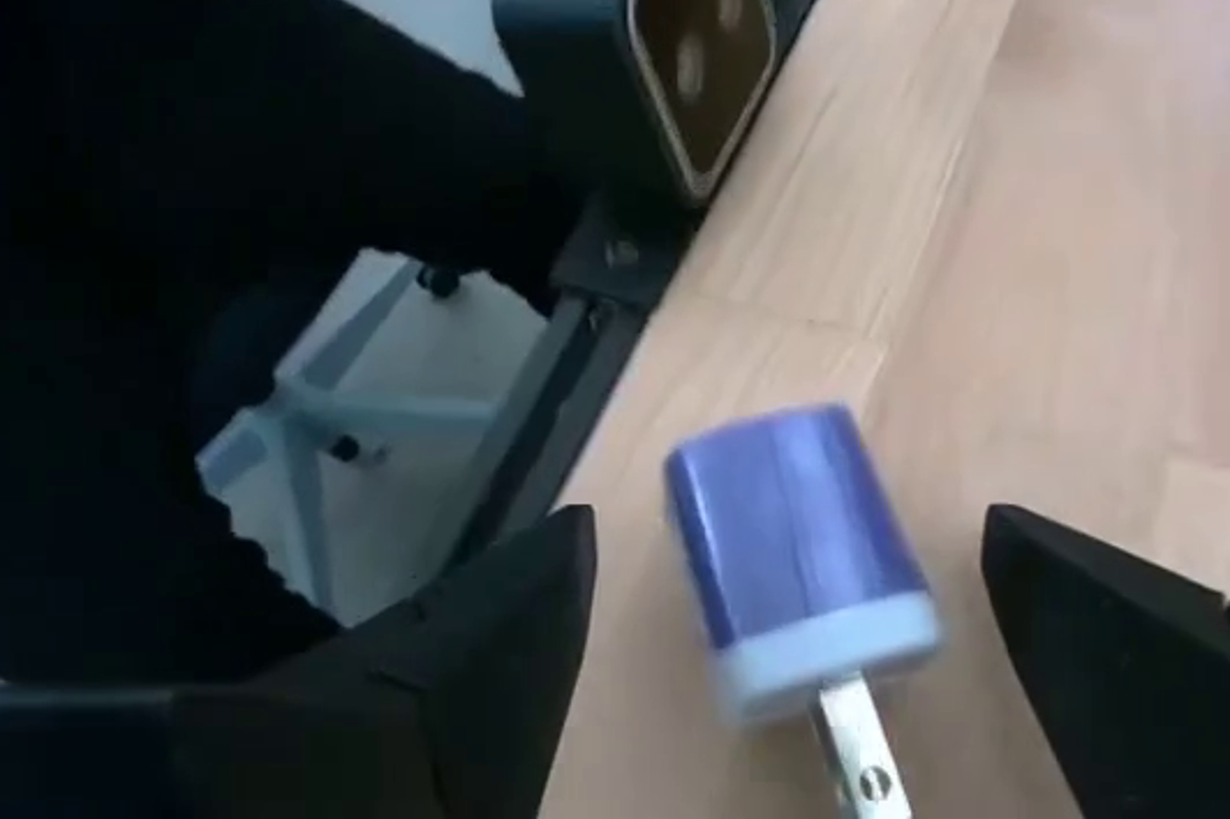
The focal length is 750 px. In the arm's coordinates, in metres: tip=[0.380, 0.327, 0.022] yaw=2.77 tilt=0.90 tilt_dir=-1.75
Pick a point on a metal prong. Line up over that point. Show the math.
Metal prong: at (847, 722)
Where the gripper would land: (787, 532)
Offset right in the image ~ 0.006 m
Offset up in the image ~ -0.028 m
Image right, in the arm's axes = (cos(yaw), sin(yaw)) = (cos(2.77), sin(2.77)) = (-0.932, 0.363)
Image up, in the arm's axes = (-sin(yaw), cos(yaw)) = (-0.363, -0.932)
Move = offset right * image right + offset up * image up = 0.006 * (-0.932, 0.363) + (-0.028) * (-0.363, -0.932) = (0.005, 0.028) m
Goal = tip + move = (0.380, 0.327) + (0.005, 0.028) = (0.385, 0.355) m
Distance to move = sqrt(0.005**2 + 0.028**2) = 0.028 m
Already lined up (within 0.02 m)? 0.028 >= 0.02, so no
